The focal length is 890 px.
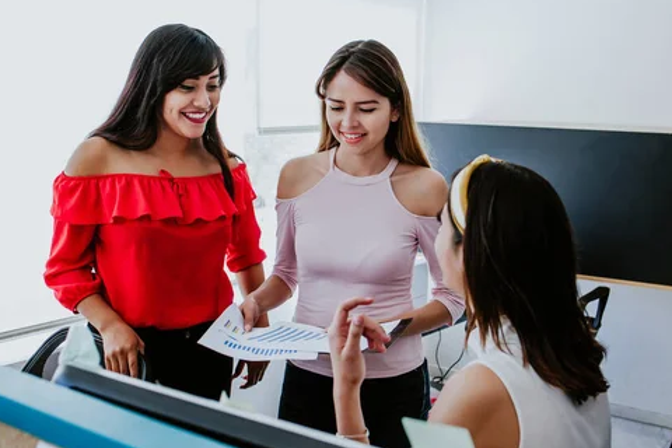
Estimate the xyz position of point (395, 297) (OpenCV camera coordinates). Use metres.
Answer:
(0.13, 0.16, 1.89)

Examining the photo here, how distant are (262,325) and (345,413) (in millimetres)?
655

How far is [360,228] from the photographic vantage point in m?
1.88

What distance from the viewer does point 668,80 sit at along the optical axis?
142 inches

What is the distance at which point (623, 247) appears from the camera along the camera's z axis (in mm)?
3343

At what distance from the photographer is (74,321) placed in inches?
107

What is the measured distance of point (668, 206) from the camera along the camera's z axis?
323 centimetres

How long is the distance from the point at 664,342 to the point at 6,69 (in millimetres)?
2753

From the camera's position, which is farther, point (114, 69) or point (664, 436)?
point (664, 436)

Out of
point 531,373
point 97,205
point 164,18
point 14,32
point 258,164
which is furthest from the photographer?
point 258,164

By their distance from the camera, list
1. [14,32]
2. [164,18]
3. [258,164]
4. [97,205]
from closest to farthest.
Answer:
[97,205], [14,32], [164,18], [258,164]

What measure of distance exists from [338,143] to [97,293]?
25.5 inches

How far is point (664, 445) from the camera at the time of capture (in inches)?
139

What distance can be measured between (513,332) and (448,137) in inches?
101

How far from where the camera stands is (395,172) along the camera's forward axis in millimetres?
1934

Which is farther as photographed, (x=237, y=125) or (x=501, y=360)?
(x=237, y=125)

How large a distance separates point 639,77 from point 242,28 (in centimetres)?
163

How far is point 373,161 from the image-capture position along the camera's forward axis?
6.38 ft

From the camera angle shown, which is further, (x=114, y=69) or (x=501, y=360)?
(x=114, y=69)

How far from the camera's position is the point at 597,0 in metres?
3.74

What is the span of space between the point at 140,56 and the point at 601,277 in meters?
2.22

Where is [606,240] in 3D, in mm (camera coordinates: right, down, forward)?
(1025, 61, 3378)

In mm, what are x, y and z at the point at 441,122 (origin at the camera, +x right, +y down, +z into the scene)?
(451, -433, 3810)
